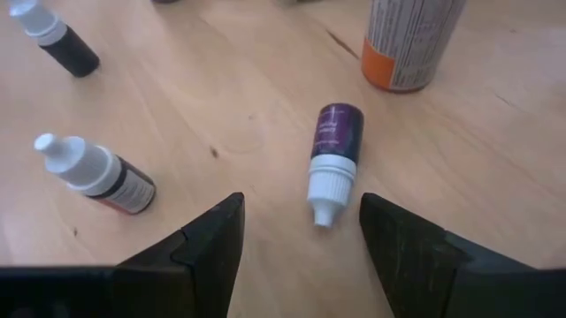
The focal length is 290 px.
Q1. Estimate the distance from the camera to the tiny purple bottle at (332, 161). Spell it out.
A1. eleven centimetres

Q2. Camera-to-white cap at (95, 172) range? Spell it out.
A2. ten centimetres

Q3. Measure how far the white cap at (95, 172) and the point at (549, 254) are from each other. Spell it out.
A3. sixteen centimetres

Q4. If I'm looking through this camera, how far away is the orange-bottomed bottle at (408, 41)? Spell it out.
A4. eleven centimetres

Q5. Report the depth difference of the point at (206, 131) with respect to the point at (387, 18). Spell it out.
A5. four centimetres

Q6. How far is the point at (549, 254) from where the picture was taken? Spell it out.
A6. ten centimetres

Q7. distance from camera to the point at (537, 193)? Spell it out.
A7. eleven centimetres

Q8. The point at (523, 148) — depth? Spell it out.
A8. eleven centimetres

